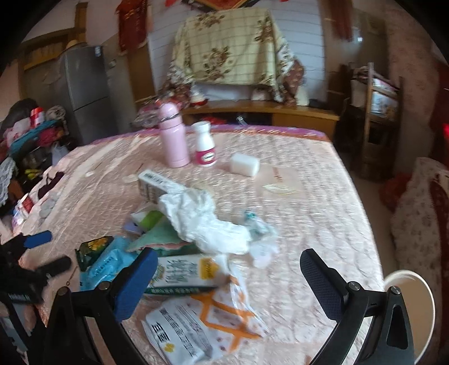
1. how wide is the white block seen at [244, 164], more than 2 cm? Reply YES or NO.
YES.
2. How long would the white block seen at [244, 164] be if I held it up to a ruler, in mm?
66 mm.
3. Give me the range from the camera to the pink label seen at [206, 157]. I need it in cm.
40.3 cm.
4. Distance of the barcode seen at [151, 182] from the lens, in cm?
26.1 cm.
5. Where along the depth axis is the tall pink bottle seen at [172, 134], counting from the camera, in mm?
377 mm.
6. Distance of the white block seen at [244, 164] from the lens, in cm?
35.7 cm.
